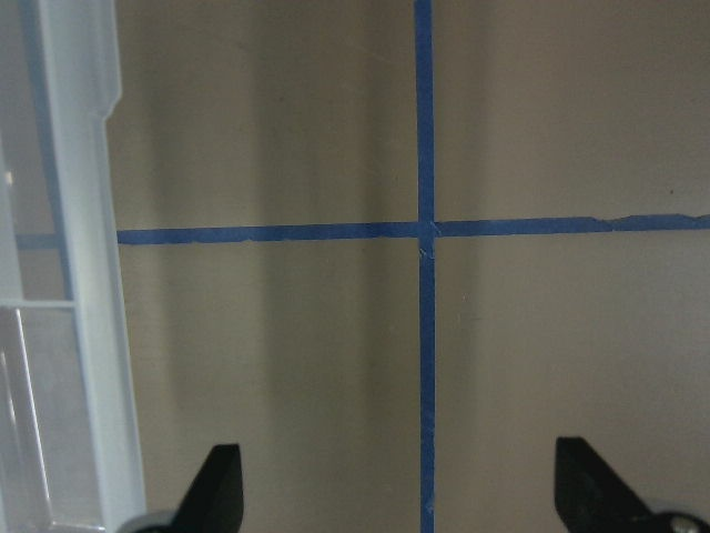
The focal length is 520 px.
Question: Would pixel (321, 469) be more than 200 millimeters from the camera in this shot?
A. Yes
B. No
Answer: A. Yes

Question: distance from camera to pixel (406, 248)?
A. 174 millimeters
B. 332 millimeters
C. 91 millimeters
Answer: B. 332 millimeters

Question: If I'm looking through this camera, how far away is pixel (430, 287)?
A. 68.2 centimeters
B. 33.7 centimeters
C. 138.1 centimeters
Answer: B. 33.7 centimeters

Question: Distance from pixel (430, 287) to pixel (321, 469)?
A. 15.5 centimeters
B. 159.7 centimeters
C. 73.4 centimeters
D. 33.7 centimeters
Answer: A. 15.5 centimeters

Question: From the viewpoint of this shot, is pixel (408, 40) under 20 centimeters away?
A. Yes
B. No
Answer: B. No

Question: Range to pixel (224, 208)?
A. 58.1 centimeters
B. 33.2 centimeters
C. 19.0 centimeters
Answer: B. 33.2 centimeters

